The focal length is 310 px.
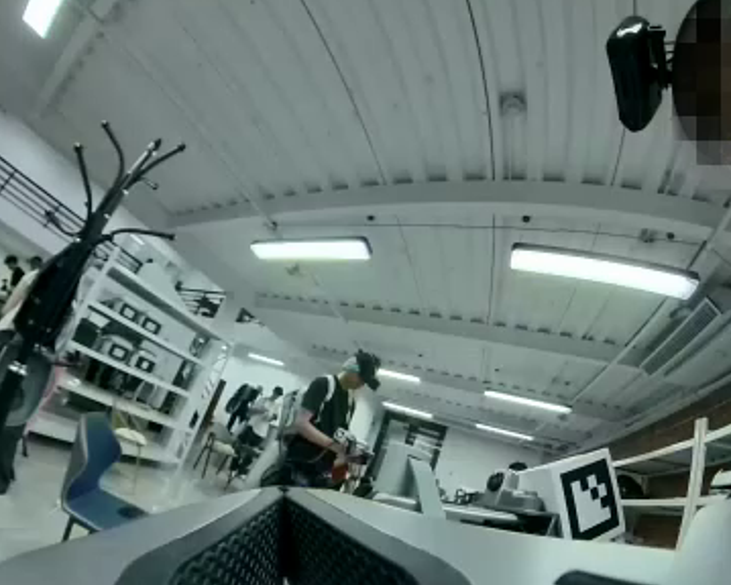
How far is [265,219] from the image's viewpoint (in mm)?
2572

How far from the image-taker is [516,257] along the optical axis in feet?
6.48

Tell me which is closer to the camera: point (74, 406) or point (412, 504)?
point (412, 504)

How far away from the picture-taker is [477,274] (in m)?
2.81

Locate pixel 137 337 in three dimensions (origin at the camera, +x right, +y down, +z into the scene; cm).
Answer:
(-240.9, 43.7, 265.5)

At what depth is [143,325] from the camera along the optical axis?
267.4 cm

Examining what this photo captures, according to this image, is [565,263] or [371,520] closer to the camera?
[371,520]

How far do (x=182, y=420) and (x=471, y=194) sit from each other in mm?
3964

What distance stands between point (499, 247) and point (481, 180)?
651 mm

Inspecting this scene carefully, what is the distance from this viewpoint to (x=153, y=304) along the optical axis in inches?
113.43

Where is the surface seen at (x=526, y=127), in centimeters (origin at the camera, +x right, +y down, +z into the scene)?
(90.7, -89.9, 161.1)

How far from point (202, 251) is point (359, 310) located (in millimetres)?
2242

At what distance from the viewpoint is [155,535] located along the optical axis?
2.03 inches

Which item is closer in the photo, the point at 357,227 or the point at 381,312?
the point at 357,227

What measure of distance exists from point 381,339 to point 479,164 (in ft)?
10.05

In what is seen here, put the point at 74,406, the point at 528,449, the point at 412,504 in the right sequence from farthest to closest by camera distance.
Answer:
1. the point at 528,449
2. the point at 74,406
3. the point at 412,504

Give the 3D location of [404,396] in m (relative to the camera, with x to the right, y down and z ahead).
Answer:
(0.683, 1.694, 4.993)

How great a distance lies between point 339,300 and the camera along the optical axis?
13.312ft

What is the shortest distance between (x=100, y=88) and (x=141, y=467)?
387.2 centimetres

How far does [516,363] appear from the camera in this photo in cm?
400.2

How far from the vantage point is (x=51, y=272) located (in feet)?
1.73

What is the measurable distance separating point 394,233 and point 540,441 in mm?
4353

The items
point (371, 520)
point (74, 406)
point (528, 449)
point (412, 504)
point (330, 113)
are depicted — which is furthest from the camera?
point (528, 449)
